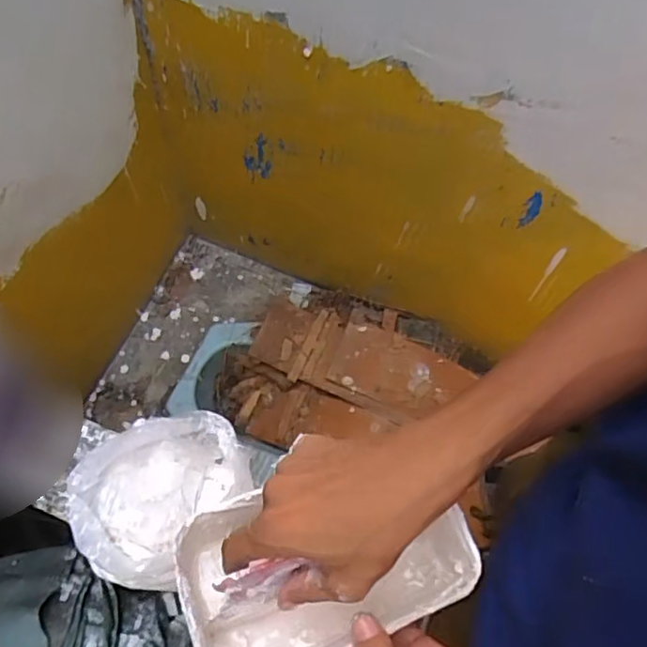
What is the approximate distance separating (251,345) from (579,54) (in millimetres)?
908

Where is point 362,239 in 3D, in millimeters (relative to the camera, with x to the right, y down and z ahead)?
(84, -184, 1289)

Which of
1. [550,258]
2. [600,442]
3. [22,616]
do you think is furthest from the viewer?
[550,258]

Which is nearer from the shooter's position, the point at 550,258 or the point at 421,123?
the point at 421,123

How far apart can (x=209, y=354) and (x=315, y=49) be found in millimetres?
769

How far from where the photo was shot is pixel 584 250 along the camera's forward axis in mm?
1008

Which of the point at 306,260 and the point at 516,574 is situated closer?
the point at 516,574

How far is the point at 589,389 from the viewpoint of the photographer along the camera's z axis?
1.173ft

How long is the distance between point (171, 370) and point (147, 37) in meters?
0.721

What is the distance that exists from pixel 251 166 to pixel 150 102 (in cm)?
22.8

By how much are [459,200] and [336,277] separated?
17.42 inches

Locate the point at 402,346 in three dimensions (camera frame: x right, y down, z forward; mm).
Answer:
(187, 55, 1398)

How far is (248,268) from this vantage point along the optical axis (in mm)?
1519

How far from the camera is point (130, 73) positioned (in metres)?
1.058

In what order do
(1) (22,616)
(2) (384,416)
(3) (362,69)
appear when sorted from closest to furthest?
(1) (22,616)
(3) (362,69)
(2) (384,416)

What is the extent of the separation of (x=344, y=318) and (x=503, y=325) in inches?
15.00

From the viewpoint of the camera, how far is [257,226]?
54.46 inches

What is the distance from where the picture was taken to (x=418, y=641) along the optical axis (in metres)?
0.418

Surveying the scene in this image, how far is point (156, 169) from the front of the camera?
4.131 ft

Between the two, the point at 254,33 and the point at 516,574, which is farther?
the point at 254,33

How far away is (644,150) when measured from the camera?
813 millimetres

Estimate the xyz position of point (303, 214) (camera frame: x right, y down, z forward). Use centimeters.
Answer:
(-4.4, -24.1, 129.5)

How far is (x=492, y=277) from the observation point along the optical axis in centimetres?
117.3
